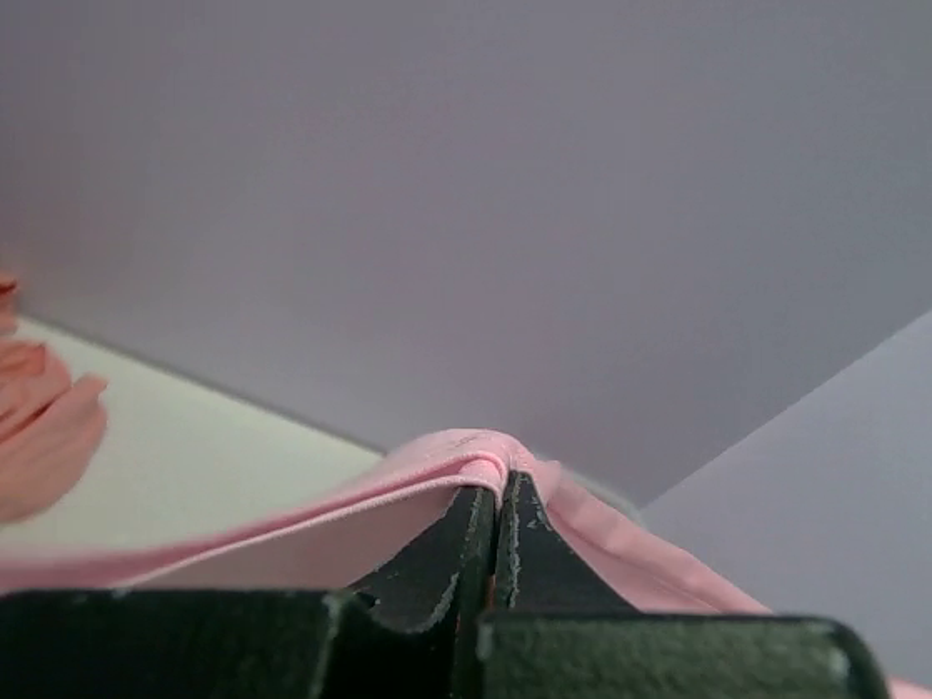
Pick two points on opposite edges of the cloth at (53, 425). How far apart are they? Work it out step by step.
True size ≈ 13.8 cm
Edges: (53, 352), (53, 502)
Size in the image = 502 - 352 = 150 px
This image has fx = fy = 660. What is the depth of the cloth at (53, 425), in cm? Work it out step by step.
Depth = focal length · true size / size in the image = 660 · 13.8 / 150 = 60.7 cm
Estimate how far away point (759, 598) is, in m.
0.99
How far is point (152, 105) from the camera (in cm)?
55.8
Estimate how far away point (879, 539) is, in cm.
89.1
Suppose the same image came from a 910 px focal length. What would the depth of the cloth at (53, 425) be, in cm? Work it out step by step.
Depth = focal length · true size / size in the image = 910 · 13.8 / 150 = 83.7 cm
